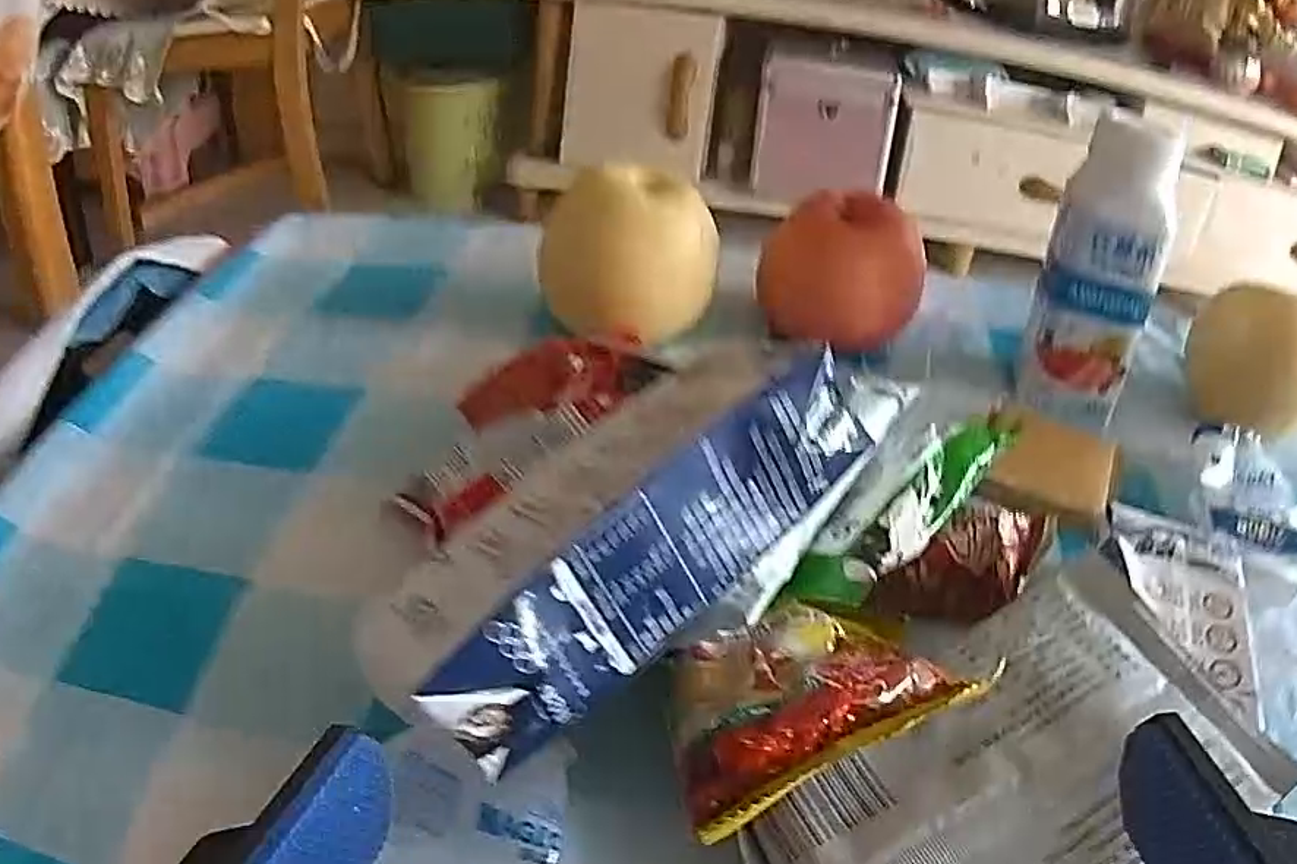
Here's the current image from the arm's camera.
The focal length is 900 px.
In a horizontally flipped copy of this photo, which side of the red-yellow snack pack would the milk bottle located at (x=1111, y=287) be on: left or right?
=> left
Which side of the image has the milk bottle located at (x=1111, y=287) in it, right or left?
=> right
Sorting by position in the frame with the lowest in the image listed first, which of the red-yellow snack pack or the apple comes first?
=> the red-yellow snack pack
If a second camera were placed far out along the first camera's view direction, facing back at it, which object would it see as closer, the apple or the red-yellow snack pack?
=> the apple
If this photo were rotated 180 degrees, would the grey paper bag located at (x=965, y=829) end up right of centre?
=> no
